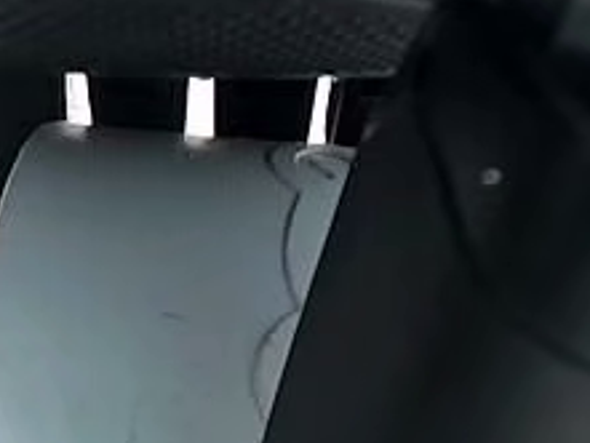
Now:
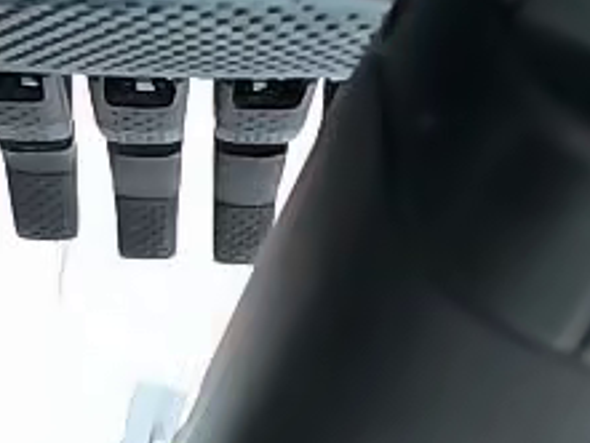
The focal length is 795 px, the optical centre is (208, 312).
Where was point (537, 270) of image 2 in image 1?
on the gripper
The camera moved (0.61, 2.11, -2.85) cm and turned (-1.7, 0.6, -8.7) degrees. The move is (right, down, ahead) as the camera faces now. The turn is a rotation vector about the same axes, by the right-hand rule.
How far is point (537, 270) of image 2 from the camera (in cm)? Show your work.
In image 1: it moves with the camera, so can't triangulate
Estimated depth ≈ 4.8 cm
